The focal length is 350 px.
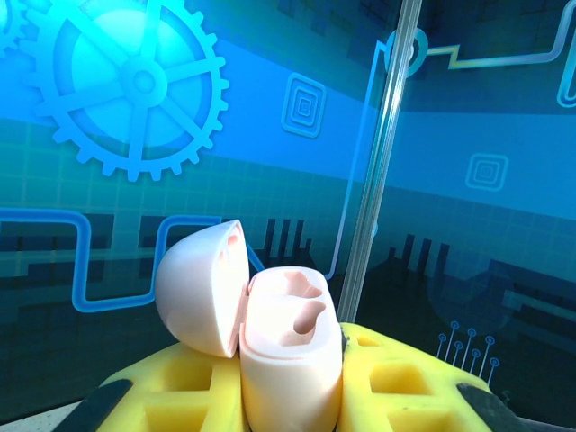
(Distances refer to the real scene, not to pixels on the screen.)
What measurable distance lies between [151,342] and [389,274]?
1.909ft

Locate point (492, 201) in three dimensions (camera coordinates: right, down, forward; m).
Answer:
(0.432, -0.030, 0.733)

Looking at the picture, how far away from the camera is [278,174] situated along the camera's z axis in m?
0.723

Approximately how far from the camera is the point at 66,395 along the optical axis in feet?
1.707

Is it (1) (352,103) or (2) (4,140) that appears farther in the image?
(1) (352,103)

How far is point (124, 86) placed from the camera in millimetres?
492

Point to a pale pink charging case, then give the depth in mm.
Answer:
(283,360), 60 mm

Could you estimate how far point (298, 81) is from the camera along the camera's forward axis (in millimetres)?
707

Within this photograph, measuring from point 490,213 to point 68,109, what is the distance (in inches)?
30.73

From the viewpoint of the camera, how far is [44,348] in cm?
48.8

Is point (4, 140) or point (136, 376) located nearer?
point (136, 376)

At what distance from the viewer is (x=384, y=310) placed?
905 millimetres

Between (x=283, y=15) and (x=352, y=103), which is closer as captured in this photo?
(x=283, y=15)

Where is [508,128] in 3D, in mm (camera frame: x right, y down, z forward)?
(456, -181, 718)

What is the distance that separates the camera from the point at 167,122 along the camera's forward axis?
1.788 feet

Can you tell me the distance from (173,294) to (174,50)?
21.86 inches

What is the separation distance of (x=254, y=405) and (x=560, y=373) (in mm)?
812

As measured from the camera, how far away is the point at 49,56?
0.427 meters
